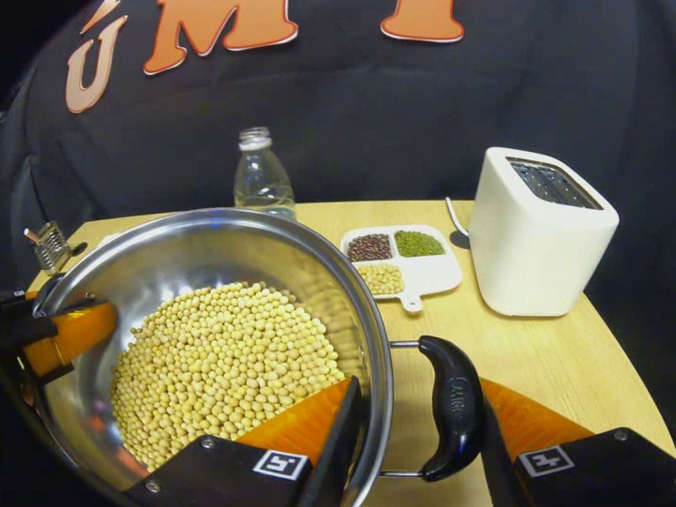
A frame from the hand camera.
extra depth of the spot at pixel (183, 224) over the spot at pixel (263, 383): 4.6 centimeters
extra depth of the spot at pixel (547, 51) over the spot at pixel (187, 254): 15.5 centimeters
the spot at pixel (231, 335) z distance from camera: 18.9 centimeters
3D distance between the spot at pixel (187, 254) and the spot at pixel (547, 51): 72.8 centimeters
